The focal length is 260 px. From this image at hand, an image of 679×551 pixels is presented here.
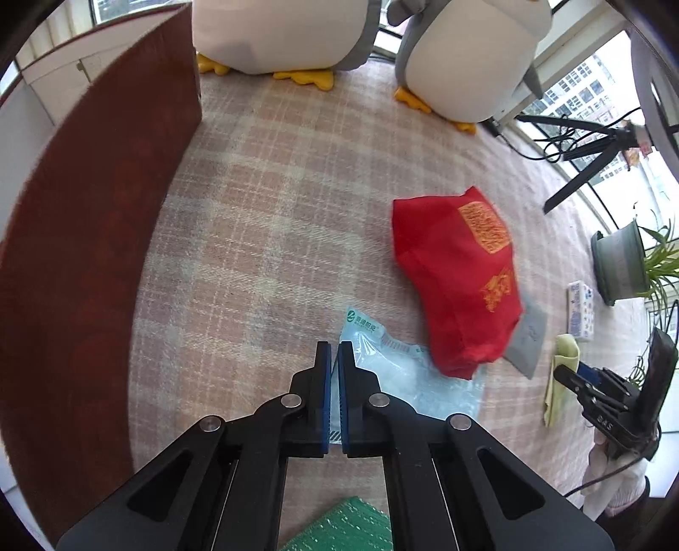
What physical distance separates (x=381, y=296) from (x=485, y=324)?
6.8cm

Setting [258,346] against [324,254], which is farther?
[324,254]

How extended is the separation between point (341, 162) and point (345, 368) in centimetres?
14.4

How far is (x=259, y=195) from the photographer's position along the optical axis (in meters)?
0.156

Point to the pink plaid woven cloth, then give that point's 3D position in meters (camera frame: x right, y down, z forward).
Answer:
(263, 220), at (-0.043, -0.038, 0.153)

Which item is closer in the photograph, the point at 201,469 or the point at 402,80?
the point at 201,469

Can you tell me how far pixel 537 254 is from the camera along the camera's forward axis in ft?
0.750

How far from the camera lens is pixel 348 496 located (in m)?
0.132

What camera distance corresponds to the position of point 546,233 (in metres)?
0.246

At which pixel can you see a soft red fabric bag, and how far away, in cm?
[458,279], 13.5 cm

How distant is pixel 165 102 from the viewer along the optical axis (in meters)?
0.093

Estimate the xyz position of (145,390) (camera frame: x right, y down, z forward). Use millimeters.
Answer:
(-111, 64, 114)

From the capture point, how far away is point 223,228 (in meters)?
0.146

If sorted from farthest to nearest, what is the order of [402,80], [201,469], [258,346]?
[402,80] → [258,346] → [201,469]

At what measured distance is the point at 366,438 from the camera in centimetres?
6.5

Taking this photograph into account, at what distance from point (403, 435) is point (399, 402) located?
16 mm

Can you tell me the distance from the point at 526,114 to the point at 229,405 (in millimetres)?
479

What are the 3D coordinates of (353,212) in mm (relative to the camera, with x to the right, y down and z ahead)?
(13, -46, 171)

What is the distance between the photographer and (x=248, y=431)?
0.201 ft
